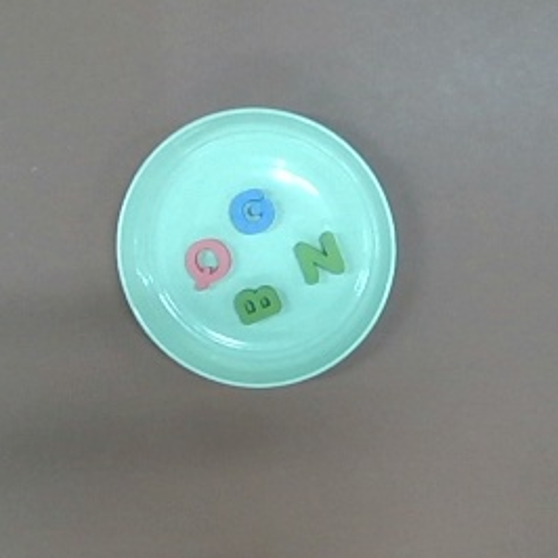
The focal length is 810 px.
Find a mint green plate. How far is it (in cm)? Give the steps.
Position in the image: (256, 223)
Edge pixels: (118, 248), (395, 248)
Size in pixels = 395 - 118 = 277 px
Real size: about 19.7 cm
Distance from the camera = focal length * real size / size in pixels = 810 * 19.7 / 277 = 57.6 cm
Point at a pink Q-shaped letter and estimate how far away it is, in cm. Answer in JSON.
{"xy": [208, 261], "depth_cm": 59.9}
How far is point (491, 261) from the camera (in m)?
0.597
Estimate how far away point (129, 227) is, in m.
0.578
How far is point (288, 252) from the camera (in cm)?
59.7
